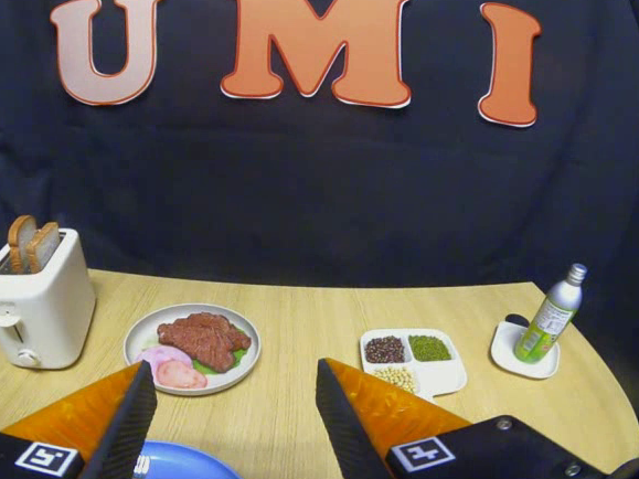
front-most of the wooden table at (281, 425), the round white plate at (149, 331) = The wooden table
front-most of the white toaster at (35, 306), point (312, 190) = The white toaster at (35, 306)
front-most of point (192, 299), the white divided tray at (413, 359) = The white divided tray at (413, 359)
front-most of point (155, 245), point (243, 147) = Point (243, 147)
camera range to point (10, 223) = 0.68 m
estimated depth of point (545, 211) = 0.74 m
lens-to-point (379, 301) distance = 0.67 m
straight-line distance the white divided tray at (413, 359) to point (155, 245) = 0.62 m
